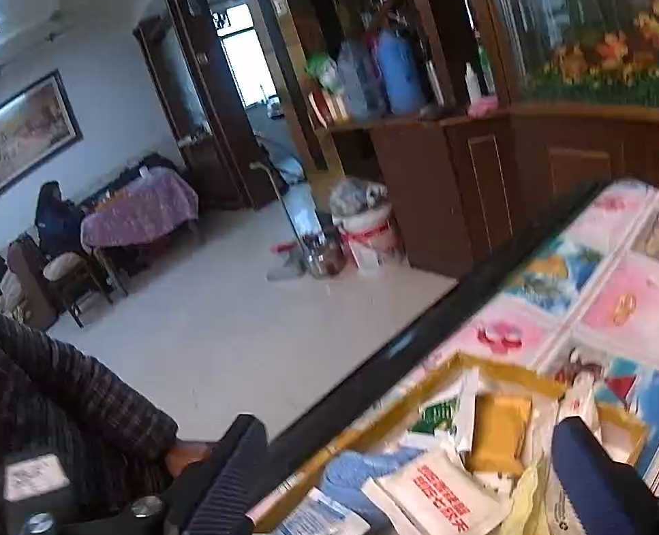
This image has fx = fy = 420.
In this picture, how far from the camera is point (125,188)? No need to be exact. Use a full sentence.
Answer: In camera coordinates, point (125,188) has a depth of 345 cm.
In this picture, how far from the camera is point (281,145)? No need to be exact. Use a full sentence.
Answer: In camera coordinates, point (281,145) has a depth of 408 cm.
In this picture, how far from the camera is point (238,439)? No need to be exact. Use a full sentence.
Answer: In camera coordinates, point (238,439) has a depth of 10 cm.
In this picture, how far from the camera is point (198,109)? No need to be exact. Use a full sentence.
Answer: In camera coordinates, point (198,109) has a depth of 417 cm.
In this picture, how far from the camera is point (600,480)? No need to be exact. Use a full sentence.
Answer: In camera coordinates, point (600,480) has a depth of 7 cm.
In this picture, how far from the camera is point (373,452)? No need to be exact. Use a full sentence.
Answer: In camera coordinates, point (373,452) has a depth of 32 cm.
